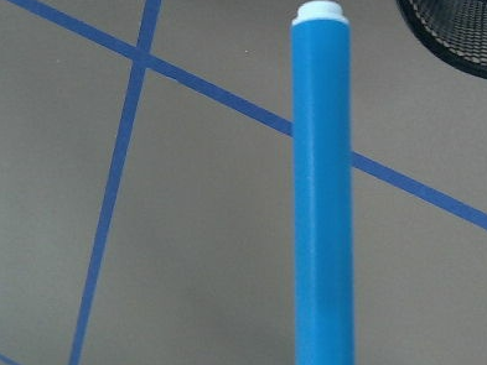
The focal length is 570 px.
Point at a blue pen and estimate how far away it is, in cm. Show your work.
Location: (320, 29)
Edge pixels: (295, 214), (351, 213)
Apparent size = √((351 − 295)² + (214 − 213)²) = 56 px
Physical size ≈ 1.4 cm
Depth = focal length × physical size ÷ apparent size = 570 × 1.4 ÷ 56 = 14.2 cm
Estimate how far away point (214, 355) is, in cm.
47.9
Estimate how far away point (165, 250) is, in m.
0.45
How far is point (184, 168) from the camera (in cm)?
40.3
